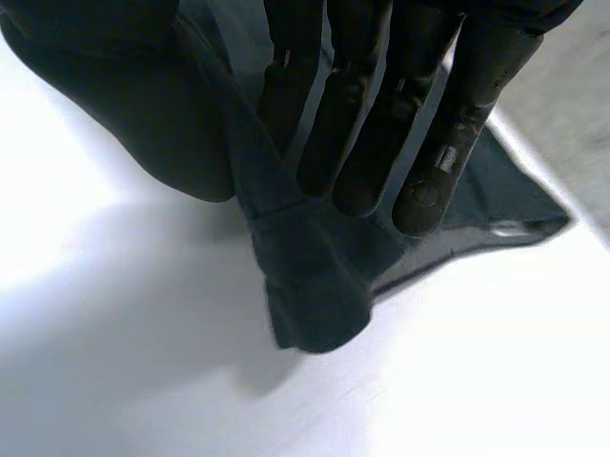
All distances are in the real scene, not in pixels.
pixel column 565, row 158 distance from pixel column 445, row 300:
17.4 in
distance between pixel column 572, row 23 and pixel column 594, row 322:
16.0 in
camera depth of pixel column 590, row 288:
15.4 in
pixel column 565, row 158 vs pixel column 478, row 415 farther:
Pixel column 565, row 158
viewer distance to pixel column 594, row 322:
13.9 in
